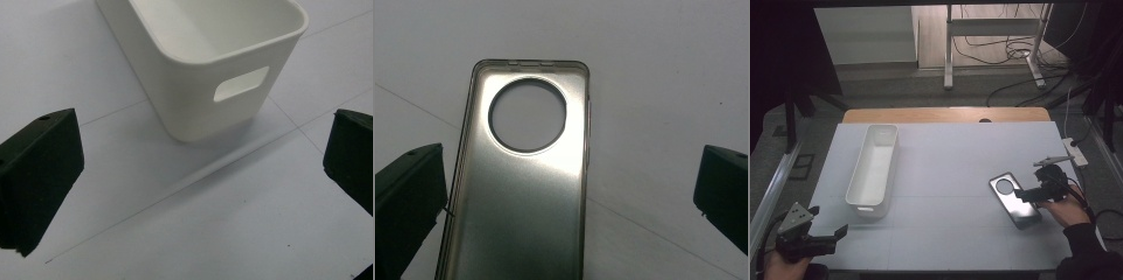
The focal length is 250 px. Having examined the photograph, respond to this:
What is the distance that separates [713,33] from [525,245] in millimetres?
199

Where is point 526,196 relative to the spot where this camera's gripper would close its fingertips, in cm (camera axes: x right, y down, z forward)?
(-2.3, 2.9, 4.4)

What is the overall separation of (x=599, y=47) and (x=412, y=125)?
0.146 meters

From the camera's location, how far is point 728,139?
0.166 metres

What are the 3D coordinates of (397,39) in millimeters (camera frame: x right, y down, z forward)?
(-132, -82, 195)

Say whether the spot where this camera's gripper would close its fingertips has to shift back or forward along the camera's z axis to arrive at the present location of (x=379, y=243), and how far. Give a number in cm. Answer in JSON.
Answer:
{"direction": "back", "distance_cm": 5.7}

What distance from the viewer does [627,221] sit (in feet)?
0.497

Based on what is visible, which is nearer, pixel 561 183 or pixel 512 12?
pixel 561 183

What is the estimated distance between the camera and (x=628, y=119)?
6.75 inches

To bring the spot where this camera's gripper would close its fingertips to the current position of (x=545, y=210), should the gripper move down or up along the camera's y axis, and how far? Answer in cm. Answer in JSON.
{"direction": "down", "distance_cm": 3.6}

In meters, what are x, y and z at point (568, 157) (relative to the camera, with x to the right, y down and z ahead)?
(0.004, 0.012, 0.163)

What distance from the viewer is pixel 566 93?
17.5 cm

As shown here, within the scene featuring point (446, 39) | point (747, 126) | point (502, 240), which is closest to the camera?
point (502, 240)

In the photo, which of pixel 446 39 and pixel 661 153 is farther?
pixel 446 39

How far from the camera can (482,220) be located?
5.98 inches

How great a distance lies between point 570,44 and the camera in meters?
0.191

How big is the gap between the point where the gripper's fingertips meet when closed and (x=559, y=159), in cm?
5.1

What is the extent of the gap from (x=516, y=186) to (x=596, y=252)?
6.1cm

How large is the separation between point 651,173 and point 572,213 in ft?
0.180

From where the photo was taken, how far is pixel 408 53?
191 millimetres

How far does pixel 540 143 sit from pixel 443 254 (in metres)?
0.089

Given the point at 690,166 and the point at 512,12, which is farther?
the point at 512,12

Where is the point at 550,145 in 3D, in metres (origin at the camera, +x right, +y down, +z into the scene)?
(-0.008, 0.003, 0.165)

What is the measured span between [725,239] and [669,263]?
3.5 centimetres

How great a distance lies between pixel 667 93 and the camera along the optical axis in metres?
0.177

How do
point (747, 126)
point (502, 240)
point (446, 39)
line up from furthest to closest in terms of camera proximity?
point (446, 39), point (747, 126), point (502, 240)

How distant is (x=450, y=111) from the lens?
17.5 centimetres
